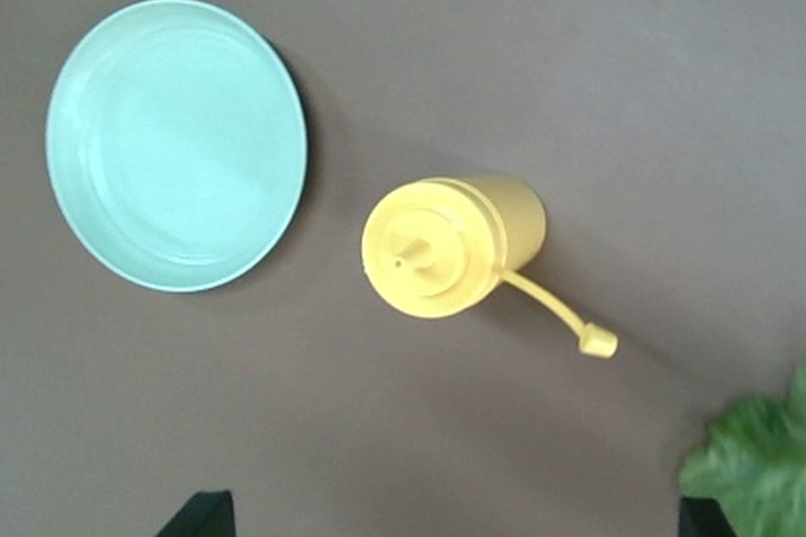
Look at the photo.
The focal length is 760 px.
- From the camera's view, the leaf at (789,469) is on which side of the yellow squeeze bottle at (442,238): right or left?
- Right.
- Suppose something hits the yellow squeeze bottle at (442,238) on the side next to the leaf at (789,469). Does the yellow squeeze bottle at (442,238) move left or right in the image?
- Left.
